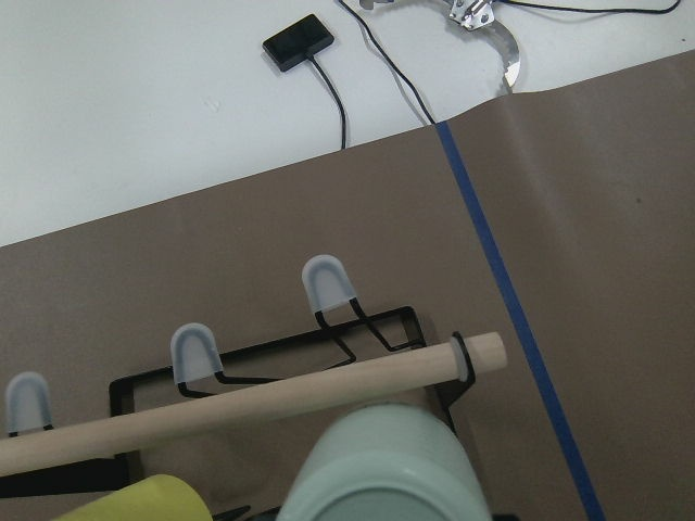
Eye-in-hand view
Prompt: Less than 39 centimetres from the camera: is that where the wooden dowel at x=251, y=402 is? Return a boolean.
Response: true

